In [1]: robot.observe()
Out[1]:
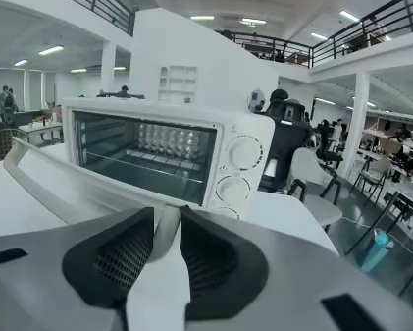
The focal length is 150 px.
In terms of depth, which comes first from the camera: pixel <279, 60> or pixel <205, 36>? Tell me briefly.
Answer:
Going with pixel <205, 36>.
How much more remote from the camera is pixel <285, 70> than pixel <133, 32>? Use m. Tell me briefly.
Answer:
Around 1.35 metres deeper.
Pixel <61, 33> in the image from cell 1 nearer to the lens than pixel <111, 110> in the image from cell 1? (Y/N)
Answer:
N
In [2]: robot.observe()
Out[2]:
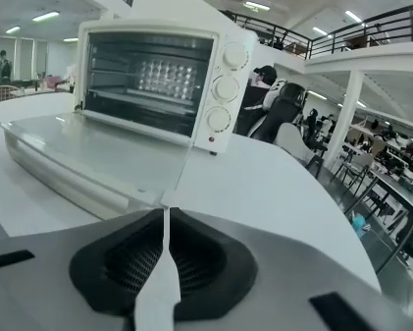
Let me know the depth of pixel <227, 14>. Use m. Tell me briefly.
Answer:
Close to 3.44 metres.
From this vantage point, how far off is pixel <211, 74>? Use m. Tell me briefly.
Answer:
I'd estimate 0.27 metres.
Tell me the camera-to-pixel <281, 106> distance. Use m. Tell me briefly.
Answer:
Somewhere near 1.26 metres.
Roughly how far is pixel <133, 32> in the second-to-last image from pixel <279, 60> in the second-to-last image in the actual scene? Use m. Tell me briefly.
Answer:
4.62 metres
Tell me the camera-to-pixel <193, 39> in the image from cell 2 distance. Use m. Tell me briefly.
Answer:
That's 0.24 metres.
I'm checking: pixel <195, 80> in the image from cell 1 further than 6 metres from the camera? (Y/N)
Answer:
N
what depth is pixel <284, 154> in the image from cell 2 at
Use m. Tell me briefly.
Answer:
Close to 0.57 metres.
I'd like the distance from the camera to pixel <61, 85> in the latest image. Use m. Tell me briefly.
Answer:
Looks like 1.49 metres.
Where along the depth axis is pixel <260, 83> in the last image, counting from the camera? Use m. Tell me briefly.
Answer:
Looks like 1.46 metres.
